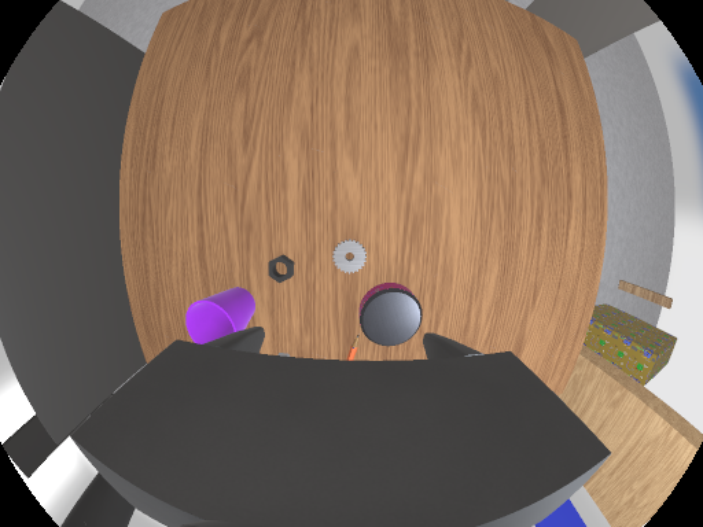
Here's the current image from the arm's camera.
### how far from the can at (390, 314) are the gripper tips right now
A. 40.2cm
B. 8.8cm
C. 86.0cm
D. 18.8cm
D.

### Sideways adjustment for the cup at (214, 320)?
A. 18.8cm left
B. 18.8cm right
A.

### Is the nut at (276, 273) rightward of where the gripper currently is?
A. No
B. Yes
A.

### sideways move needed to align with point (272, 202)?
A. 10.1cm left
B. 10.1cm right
A.

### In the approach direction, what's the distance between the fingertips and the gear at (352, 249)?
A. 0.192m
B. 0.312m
A.

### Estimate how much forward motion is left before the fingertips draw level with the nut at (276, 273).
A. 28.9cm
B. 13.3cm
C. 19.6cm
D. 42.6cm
C.

